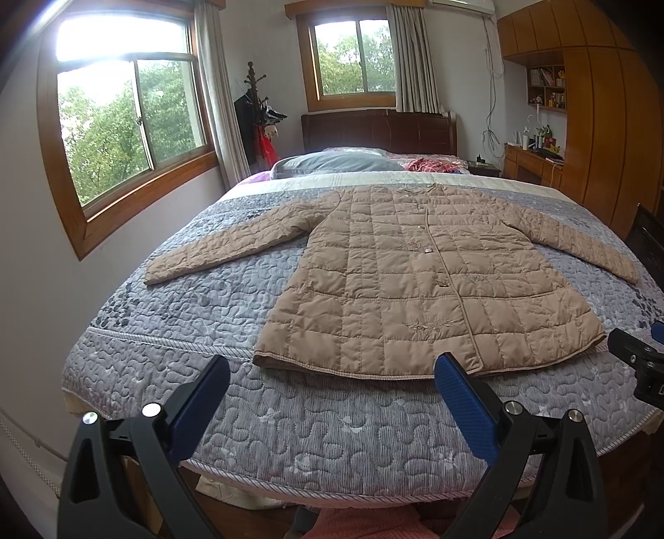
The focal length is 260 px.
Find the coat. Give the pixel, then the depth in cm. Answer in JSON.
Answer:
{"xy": [415, 290], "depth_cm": 33.3}

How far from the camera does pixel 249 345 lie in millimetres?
316

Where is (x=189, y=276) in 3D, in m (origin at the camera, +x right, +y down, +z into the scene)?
(-0.289, -0.012, 0.464)

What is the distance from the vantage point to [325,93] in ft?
7.843

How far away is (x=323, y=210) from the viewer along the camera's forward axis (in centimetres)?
56.7

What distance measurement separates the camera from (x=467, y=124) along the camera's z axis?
7.328ft

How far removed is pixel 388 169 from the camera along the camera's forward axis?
1.141 metres

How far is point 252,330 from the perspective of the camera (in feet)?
1.103

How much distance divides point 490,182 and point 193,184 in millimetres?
1841

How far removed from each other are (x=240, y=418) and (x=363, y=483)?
0.144 metres

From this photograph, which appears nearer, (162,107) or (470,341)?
(470,341)

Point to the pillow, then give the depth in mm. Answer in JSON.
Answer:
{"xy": [332, 164], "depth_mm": 1185}

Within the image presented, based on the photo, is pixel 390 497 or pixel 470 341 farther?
pixel 470 341

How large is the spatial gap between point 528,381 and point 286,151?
3.078 metres

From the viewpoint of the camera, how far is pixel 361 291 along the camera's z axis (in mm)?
344

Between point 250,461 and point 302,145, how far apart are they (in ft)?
10.007

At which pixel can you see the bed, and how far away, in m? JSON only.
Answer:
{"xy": [291, 435], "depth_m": 0.218}

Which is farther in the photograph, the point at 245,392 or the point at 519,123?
the point at 519,123

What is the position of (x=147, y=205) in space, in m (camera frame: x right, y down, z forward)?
(-1.110, -0.465, 1.194)

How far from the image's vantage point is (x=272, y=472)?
0.614ft
